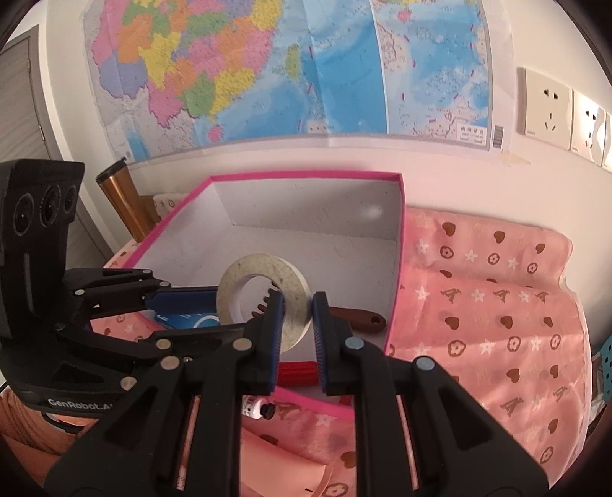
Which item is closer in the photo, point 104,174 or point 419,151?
point 419,151

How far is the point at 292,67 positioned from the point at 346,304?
0.970ft

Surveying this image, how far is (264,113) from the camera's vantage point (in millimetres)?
297

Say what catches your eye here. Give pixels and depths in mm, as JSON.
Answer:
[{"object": "wall map", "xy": [287, 68], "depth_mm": 239}, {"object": "pink patterned cloth", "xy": [477, 305], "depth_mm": 212}, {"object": "box", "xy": [306, 203], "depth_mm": 327}]

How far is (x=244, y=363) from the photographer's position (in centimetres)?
7.0

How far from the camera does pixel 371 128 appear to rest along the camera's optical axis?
0.252 metres

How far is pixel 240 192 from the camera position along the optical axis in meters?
0.357

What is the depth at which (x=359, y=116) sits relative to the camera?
24.9 cm

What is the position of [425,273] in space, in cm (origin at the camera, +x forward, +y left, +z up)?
(26.5, -16.4, -4.3)

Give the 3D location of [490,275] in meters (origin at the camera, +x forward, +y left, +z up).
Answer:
(0.246, -0.275, -0.051)

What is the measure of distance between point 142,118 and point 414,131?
0.544 m

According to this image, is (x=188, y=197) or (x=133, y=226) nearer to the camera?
(x=188, y=197)

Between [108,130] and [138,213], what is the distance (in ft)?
1.152

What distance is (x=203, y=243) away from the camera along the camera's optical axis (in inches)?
14.30

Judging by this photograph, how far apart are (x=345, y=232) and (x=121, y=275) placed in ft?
0.933

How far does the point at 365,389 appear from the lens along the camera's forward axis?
0.181 ft

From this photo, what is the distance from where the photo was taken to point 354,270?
292 millimetres

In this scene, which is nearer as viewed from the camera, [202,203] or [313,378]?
[313,378]
